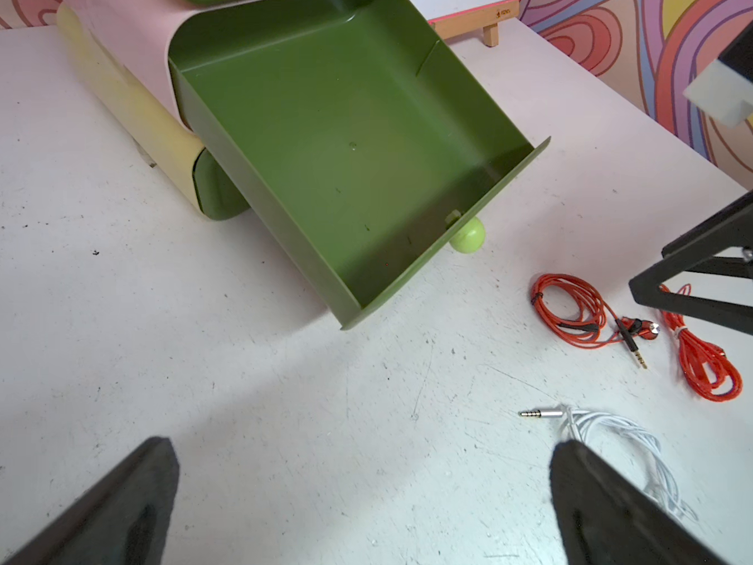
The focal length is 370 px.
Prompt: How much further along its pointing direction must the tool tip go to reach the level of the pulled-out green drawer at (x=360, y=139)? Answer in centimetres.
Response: About 22.2 centimetres along the axis.

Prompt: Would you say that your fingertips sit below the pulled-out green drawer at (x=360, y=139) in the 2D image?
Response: Yes.

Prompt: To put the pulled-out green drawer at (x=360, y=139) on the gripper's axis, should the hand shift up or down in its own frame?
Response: It's up in the gripper's frame.

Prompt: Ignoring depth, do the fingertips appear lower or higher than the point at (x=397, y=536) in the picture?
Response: In the picture, the fingertips appear higher than the point at (x=397, y=536).

